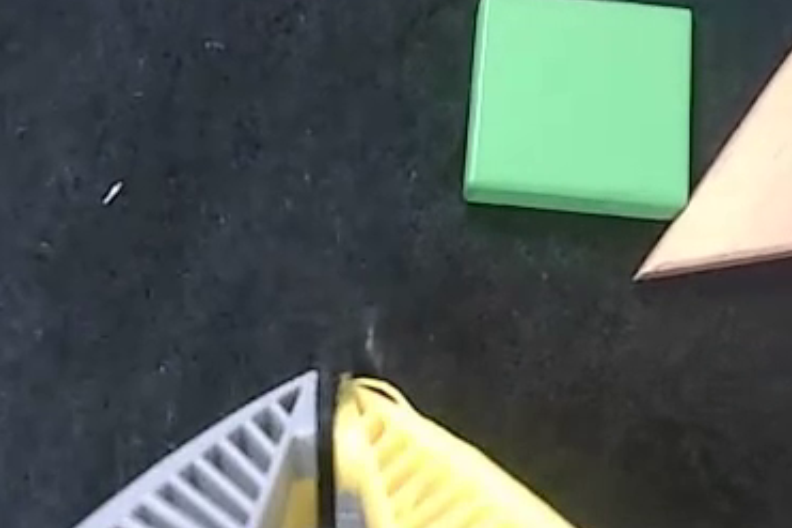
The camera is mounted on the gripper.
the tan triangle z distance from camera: 15.3 centimeters.
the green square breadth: 3.4 centimeters.
